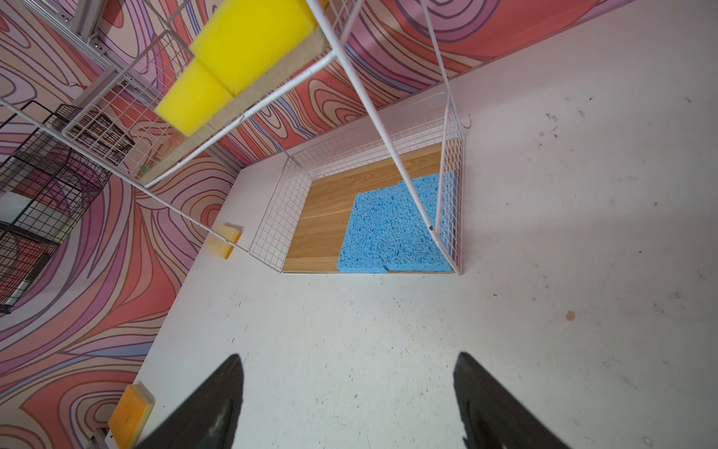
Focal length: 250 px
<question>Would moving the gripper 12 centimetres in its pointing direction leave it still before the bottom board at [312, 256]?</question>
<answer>Yes.</answer>
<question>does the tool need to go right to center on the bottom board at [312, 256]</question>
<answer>No.</answer>
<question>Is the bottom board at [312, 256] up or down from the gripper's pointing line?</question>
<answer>Down.</answer>
